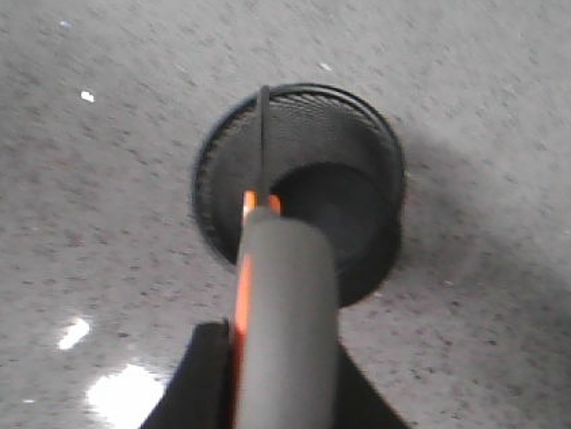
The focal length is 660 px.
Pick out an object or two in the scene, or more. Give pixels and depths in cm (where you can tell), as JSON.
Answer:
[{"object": "bucket", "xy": [299, 191]}, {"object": "scissors", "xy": [284, 353], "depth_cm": 7.3}]

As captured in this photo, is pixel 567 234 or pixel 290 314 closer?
pixel 290 314

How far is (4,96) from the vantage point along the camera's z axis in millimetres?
427

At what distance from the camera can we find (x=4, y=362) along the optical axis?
0.377m

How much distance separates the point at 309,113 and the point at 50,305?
19.1cm

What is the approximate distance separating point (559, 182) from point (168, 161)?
0.217 metres

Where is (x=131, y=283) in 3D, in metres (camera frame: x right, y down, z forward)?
(-0.088, 0.039, 0.376)

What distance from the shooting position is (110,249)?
384 millimetres

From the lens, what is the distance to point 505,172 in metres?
0.357

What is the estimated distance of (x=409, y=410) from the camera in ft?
1.092

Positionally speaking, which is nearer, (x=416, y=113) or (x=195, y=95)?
(x=416, y=113)

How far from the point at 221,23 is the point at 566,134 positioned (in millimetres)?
212

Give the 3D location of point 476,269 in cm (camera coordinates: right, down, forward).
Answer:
(9.8, 2.8, 34.6)

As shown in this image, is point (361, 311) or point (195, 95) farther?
point (195, 95)

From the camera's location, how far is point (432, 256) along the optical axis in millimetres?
352

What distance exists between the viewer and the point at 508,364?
331mm

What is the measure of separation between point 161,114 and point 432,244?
17.9cm

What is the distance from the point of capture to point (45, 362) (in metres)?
0.373
